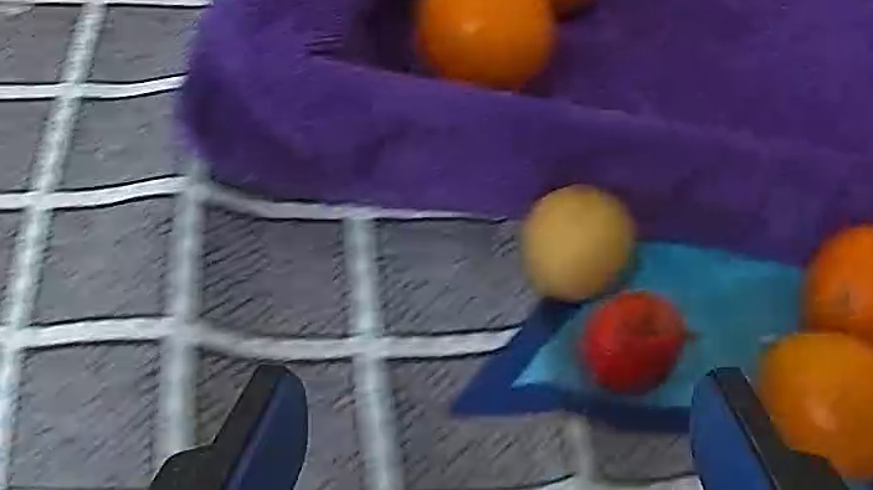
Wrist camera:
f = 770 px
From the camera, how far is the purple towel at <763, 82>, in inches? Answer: The camera is 10 inches from the purple towel at <763, 82>.
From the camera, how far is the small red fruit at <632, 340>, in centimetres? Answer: 16 centimetres.
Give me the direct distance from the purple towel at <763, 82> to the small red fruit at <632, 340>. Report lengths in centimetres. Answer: Approximately 13 centimetres.
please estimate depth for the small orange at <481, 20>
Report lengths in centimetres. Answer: Looks like 21 centimetres.
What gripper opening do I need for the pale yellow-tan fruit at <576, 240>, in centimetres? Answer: My estimate is 3 centimetres.
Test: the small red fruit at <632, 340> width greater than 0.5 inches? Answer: yes
